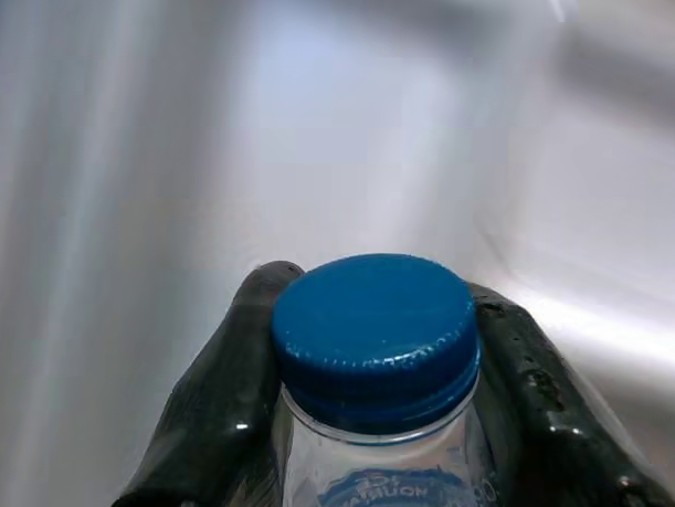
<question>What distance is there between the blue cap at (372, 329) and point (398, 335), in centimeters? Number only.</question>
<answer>0.4</answer>
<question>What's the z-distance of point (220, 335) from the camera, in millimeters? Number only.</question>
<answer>69</answer>
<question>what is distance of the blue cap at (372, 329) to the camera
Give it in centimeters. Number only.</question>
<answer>6.4</answer>
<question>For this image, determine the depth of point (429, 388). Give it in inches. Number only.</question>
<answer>2.4</answer>
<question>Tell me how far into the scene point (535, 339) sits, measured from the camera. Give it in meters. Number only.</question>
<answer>0.067</answer>
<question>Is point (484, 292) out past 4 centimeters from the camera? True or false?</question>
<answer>True</answer>
